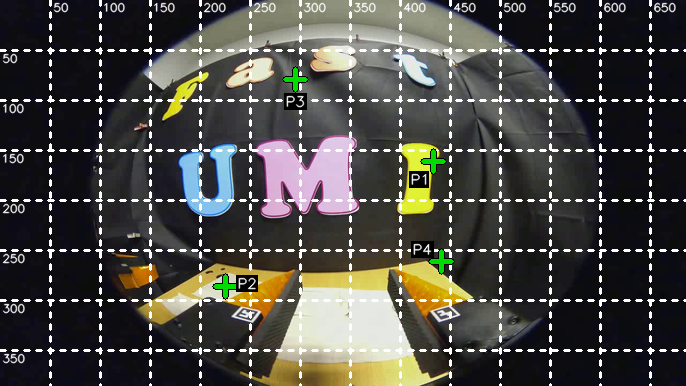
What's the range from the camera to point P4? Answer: 69 cm
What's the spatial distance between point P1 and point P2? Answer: 98 cm
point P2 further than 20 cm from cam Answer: yes
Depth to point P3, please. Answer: 49 cm
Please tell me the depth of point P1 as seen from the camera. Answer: 59 cm
